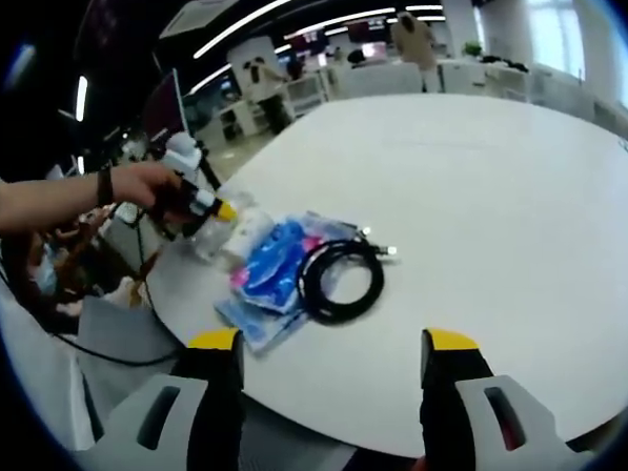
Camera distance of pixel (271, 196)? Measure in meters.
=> around 0.487 m
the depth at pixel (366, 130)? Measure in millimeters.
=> around 597 mm
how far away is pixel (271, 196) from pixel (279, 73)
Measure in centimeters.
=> around 307.6 cm
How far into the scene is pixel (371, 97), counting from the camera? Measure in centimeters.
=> around 91.8 cm
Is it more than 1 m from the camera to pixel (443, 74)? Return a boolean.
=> true
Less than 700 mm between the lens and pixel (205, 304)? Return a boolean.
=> true
